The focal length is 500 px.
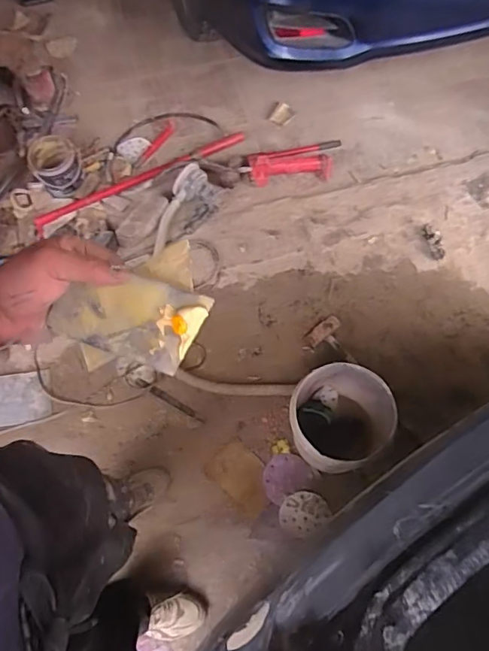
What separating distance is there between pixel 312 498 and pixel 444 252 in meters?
0.949

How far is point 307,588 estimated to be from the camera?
734 mm

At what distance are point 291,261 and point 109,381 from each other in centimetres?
73.1

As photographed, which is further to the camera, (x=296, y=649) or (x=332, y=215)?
(x=332, y=215)

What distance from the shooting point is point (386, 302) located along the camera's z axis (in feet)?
5.425

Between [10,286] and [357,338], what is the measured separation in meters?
1.319

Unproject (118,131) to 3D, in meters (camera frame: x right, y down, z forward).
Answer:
(-0.531, -0.817, 2.089)

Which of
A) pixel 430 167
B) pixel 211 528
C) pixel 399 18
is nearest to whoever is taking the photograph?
pixel 211 528

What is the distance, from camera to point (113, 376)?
156.1cm

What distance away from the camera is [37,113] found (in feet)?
6.814

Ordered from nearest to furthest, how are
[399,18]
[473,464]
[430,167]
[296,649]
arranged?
[296,649]
[473,464]
[399,18]
[430,167]

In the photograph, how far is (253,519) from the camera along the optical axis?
4.511 feet

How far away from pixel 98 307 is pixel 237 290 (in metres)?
1.262

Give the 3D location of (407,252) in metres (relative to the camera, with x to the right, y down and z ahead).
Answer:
(0.570, -0.254, 1.733)

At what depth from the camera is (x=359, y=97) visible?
6.699 feet

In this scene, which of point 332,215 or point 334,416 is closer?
point 334,416

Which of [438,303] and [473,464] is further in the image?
[438,303]

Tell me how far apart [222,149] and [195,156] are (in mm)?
119

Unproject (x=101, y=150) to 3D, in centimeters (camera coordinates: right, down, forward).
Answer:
(-56.3, -69.1, 195.8)

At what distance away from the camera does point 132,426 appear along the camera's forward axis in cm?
149.1

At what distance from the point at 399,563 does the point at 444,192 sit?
1477mm

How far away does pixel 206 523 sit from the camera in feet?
4.510

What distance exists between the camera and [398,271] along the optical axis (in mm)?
1707
